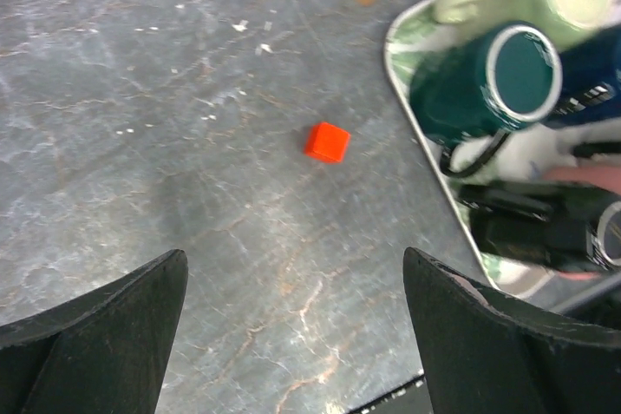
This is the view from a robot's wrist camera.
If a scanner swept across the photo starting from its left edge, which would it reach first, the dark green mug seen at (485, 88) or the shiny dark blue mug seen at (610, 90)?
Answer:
the dark green mug
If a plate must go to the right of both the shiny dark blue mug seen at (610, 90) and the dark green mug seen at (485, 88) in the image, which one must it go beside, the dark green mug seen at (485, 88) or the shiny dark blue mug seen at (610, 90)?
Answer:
the shiny dark blue mug
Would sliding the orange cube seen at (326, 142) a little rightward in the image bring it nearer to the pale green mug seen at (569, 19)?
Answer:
yes
